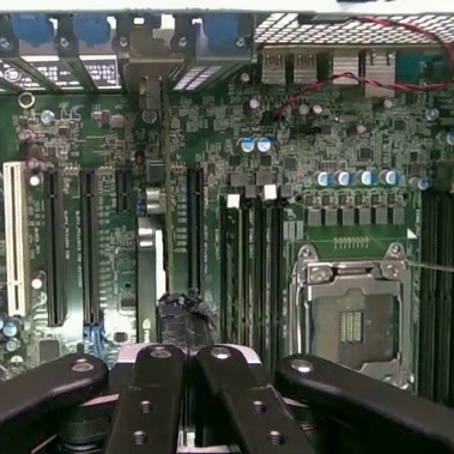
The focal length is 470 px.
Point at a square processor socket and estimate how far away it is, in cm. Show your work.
Position in the image: (350, 304)
Opposite edges: (291, 315), (410, 315)
Apparent size = 410 - 291 = 119 px
Real size ≈ 7.5 cm
Depth = focal length * real size / apparent size = 470 * 7.5 / 119 = 29.6 cm
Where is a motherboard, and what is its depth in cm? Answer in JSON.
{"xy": [108, 201], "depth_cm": 27.5}
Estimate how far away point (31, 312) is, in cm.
27.4
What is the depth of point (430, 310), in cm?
28.9
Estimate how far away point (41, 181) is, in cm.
26.7
